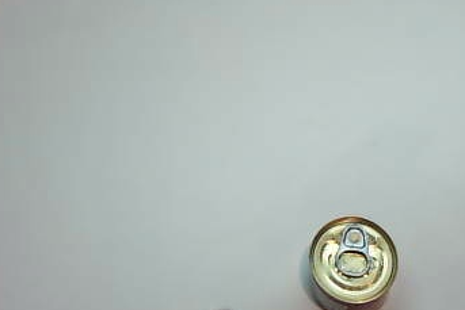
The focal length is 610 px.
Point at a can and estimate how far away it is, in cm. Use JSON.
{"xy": [354, 255], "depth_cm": 34.7}
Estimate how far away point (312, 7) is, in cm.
54.5
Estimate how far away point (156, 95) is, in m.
0.493
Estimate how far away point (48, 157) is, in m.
0.460
